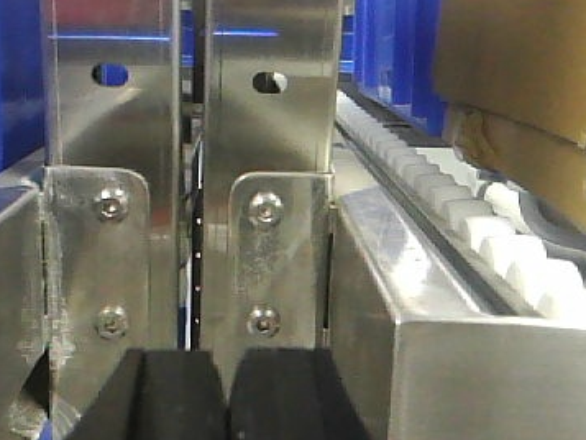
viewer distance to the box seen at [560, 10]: 38.1 cm
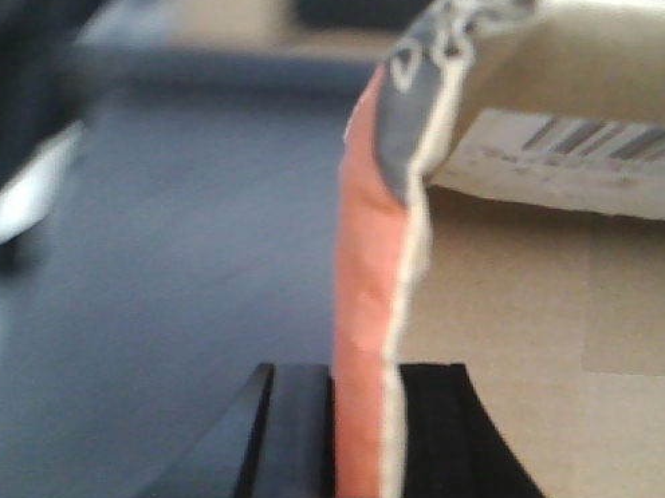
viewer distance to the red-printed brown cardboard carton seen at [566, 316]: 21.8 cm
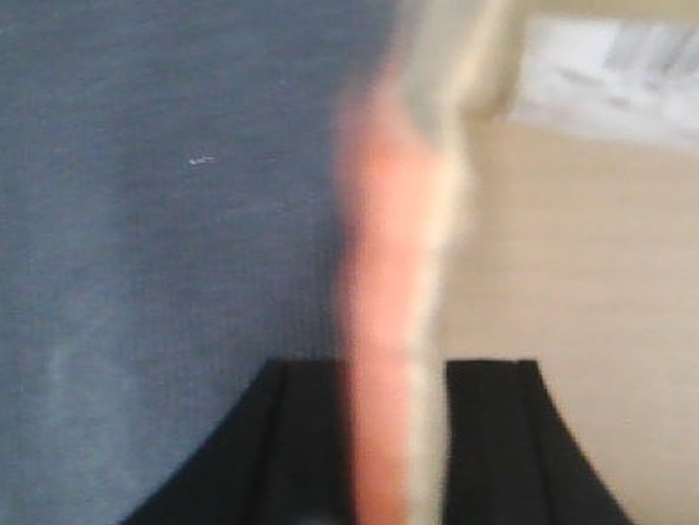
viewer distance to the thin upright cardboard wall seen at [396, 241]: 22.7 cm
